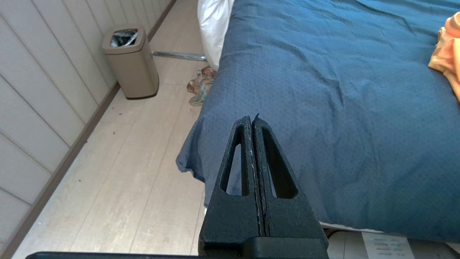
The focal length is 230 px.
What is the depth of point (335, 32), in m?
0.488
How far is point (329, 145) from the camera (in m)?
0.365
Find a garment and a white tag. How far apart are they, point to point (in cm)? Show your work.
Garment: at (444, 62), depth ≈ 39.4 cm
White tag: at (387, 246), depth ≈ 55.2 cm
Offset across the image ≈ 39.5 cm
Depth offset = 55.2 - 39.4 = 15.8 cm
Total distance = √(offset across the image² + depth offset²) = √(39.5² + 15.8²) = 42.5 cm
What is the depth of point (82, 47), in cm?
105.6
